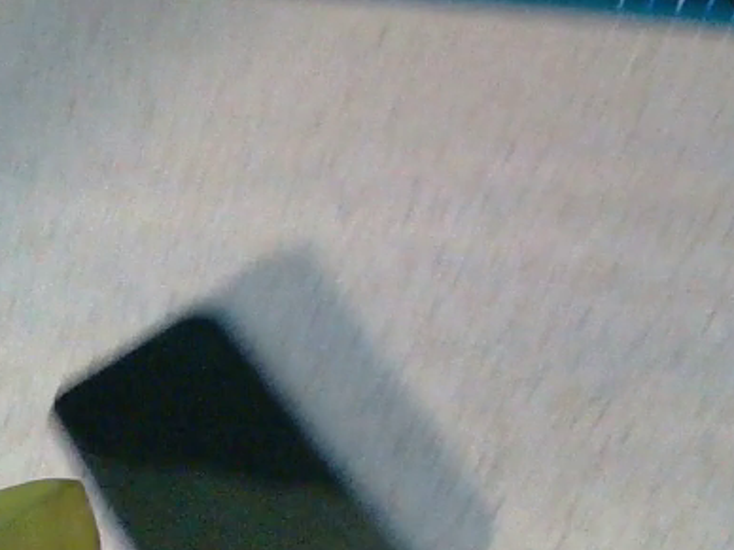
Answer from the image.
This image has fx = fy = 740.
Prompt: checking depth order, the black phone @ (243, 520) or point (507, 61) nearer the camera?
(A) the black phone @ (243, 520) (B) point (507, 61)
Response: A

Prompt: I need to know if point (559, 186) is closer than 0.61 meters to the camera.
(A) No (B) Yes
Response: B

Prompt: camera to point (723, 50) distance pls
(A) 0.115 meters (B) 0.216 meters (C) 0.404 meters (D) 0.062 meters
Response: C

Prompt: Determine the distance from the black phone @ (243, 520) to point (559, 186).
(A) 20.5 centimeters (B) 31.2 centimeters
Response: A

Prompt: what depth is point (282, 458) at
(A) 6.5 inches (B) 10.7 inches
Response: B

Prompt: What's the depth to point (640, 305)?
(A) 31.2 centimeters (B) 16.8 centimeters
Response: A

